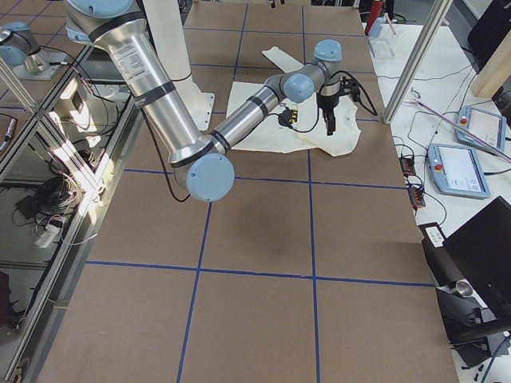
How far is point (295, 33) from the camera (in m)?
1.951
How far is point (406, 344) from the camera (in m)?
0.890
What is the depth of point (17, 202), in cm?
202.2
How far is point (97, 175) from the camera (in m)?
2.115
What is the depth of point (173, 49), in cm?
114.8
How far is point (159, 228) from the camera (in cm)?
111.5
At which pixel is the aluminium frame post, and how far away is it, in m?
(437, 15), 1.016 m
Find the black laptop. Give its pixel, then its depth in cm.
(481, 247), 86.3 cm
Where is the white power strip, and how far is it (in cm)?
(50, 231), 184.0 cm
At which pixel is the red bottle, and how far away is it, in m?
(374, 13), 1.987 m
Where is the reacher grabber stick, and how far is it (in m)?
(443, 116), 1.606 m
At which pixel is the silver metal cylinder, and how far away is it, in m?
(464, 288), 1.061 m
